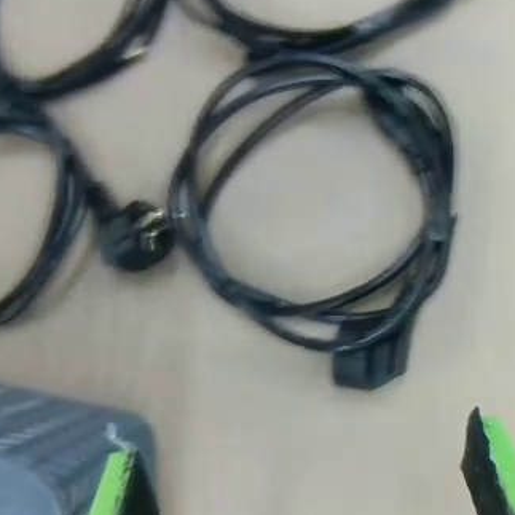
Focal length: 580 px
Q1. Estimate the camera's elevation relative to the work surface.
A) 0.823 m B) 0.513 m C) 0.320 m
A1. C

